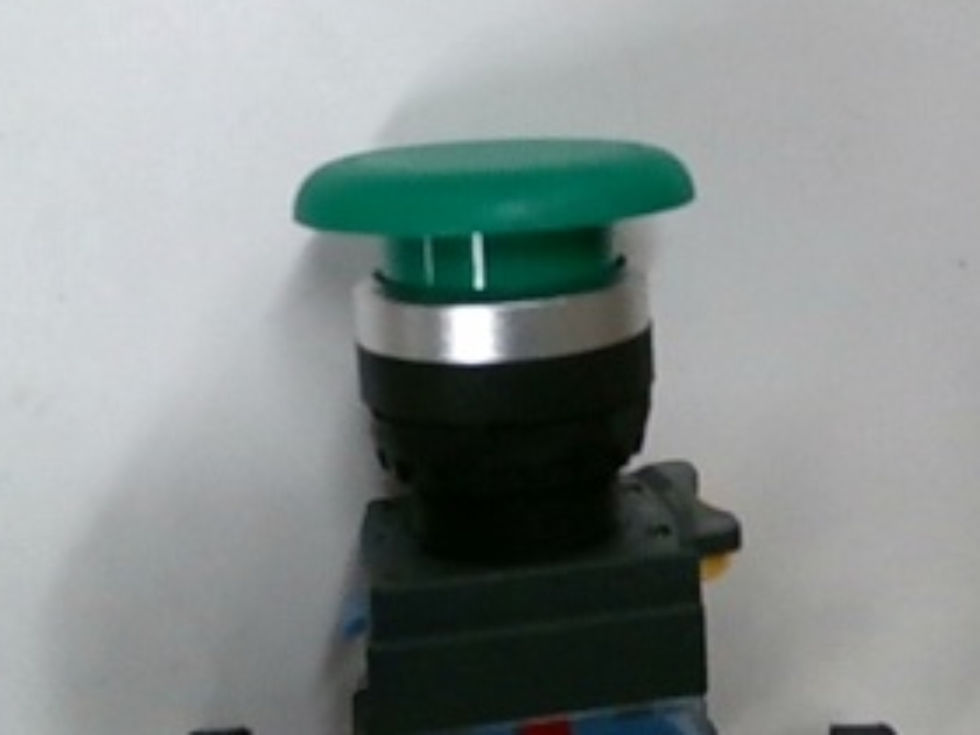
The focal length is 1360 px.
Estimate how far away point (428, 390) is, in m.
0.122
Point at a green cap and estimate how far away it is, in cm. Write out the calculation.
Position in the image: (488, 218)
Opposite edges: (299, 220), (628, 220)
Size in pixels = 628 - 299 = 329 px
Actual size ~ 3.0 cm
Distance = focal length * actual size / size in pixels = 1360 * 3.0 / 329 = 12.4 cm
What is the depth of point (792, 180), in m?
0.156
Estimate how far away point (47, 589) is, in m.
0.144
